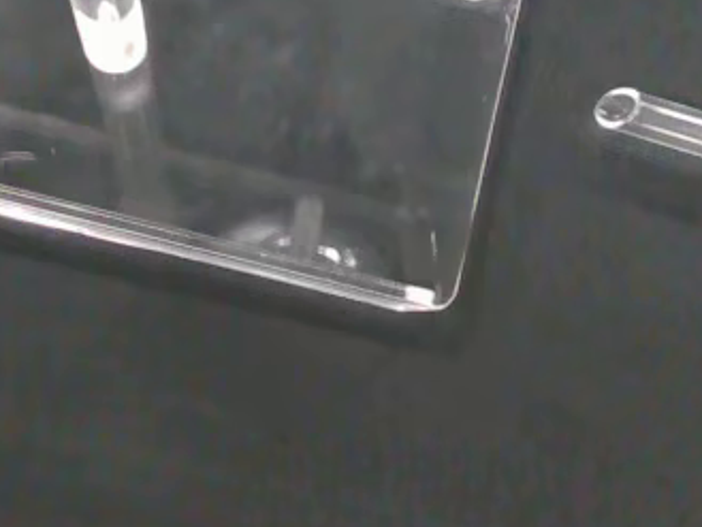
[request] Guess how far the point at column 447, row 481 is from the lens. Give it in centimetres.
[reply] 31.6 cm or so.
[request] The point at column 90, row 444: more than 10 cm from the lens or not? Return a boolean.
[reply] True
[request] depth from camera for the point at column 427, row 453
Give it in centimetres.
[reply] 31.7 cm.
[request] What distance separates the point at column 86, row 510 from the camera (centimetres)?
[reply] That's 30.7 cm.
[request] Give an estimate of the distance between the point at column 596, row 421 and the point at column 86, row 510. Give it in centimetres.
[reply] Around 12.5 cm, point to point.
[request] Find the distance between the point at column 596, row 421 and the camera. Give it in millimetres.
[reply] About 323 mm from the camera.
